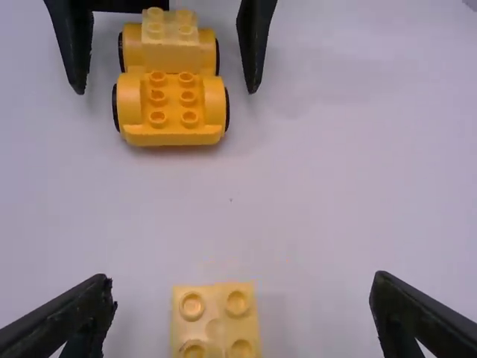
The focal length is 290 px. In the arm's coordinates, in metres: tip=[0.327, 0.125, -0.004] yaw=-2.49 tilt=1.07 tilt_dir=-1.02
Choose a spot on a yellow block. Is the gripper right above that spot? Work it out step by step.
Yellow block: pixel (215, 302)
Spot straight below the gripper: (234, 301)
Offset right in the picture ≈ -0.007 m
Offset up in the picture ≈ -0.001 m
Picture right, in the arm's axes = (cos(yaw), sin(yaw)) = (cos(-2.49), sin(-2.49)) = (-0.795, -0.606)
Picture up, in the arm's axes = (-sin(yaw), cos(yaw)) = (0.606, -0.795)
Move = offset right × picture right + offset up × picture up = -0.007 × (-0.795, -0.606) + (-0.001) × (0.606, -0.795) = (0.005, 0.005) m
New position = tip + move = (0.327, 0.125) + (0.005, 0.005) = (0.332, 0.130) m
Distance to move = √(0.005² + 0.005²) = 0.007 m
Lined up (within 0.02 m)? 0.007 < 0.02, so yes
